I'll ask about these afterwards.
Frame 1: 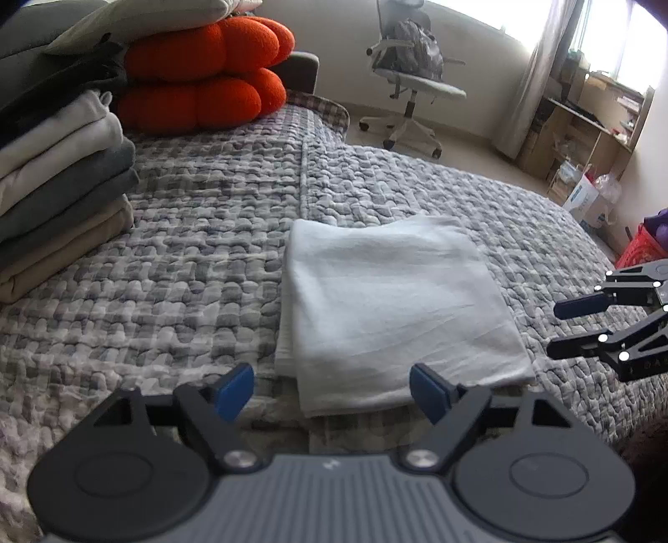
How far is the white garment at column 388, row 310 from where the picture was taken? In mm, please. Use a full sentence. The picture puts the white garment at column 388, row 310 at a depth of 212 mm.
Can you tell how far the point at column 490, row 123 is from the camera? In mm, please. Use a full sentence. The camera sees the point at column 490, row 123 at a depth of 2179 mm.
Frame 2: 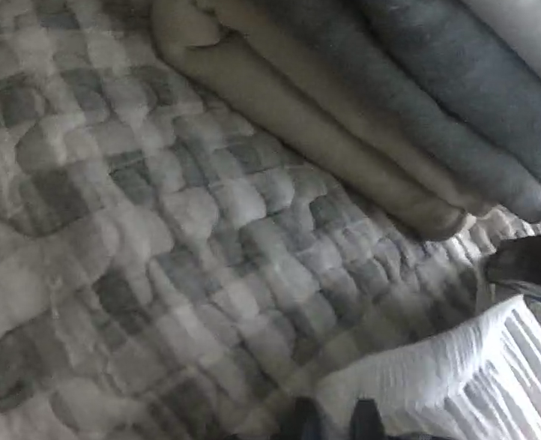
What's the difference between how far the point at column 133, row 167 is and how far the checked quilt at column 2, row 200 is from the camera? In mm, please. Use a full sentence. Along the optical axis, the point at column 133, row 167 is offset behind the checked quilt at column 2, row 200 by 36 mm.
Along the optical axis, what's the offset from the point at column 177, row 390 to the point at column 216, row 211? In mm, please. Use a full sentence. The extra depth of the point at column 216, row 211 over the point at column 177, row 390 is 52 mm.
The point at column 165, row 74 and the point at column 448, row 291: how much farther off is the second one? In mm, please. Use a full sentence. The range offset of the point at column 448, row 291 beyond the point at column 165, row 74 is 74 mm.
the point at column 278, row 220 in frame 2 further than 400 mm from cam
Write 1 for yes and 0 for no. 0
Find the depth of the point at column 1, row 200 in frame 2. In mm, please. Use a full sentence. From where the picture was taken, the point at column 1, row 200 in frame 2 is about 138 mm away.
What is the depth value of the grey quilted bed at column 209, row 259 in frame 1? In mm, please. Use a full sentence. The z-distance from the camera to the grey quilted bed at column 209, row 259 in frame 1 is 281 mm.
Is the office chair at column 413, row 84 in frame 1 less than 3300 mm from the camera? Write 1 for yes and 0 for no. 1
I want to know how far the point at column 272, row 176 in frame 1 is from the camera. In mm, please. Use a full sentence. The distance from the camera to the point at column 272, row 176 in frame 1 is 402 mm.
